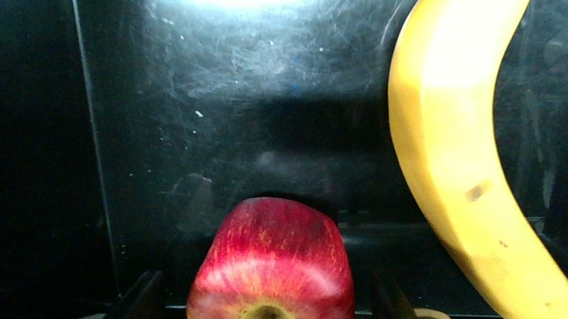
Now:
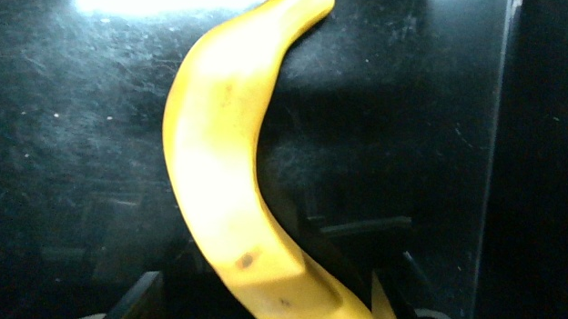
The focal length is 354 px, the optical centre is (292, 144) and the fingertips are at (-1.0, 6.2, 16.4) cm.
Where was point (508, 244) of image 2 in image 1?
out of view
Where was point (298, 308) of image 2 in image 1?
[514, 254]
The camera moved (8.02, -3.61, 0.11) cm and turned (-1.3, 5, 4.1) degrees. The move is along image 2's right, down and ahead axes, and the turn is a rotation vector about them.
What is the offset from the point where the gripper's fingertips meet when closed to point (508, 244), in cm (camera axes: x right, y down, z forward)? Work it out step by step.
Match in image 1: out of view, so can't triangulate
Estimated depth: about 18.0 cm
Right of the camera: about 11.1 cm
Down from the camera: about 5.2 cm
Offset = (right, down, depth) - fingertips = (11.1, 5.2, 18.0) - (-1.0, 6.2, 16.4) = (12.1, -1.0, 1.6) cm
Would the fingertips close on that exact spot? no
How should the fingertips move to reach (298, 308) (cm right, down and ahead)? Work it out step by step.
Match in image 1: (514, 254)
Lens distortion: small
Without the rotation = (514, 254) rotated by (1.3, -5, -4.1) degrees = (478, 226)
Disparity in x = 478 - 298 = 180 px
Pixels from centre = 478 - 292 = 186 px
Depth = (focal length * move right - pixels from centre * move ahead) / disparity = (354 * 8.02 - 186 * 0.11) / 180 = (2839.08 - 20.46) / 180 = 2818.62 / 180 = 15.7 cm
Right of the camera = (x - centre x) * depth / focal length = (298 - 292) * 15.7 / 354 = 0.3 cm
Down from the camera = (y - centre y) * depth / focal length = (308 - 144) * 15.7 / 354 = 7.3 cm
Offset = (right, down, depth) - fingertips = (0.3, 7.3, 15.7) - (-1.0, 6.2, 16.4) = (1.3, 1.1, -0.7) cm
Would the fingertips close on that exact spot? maybe
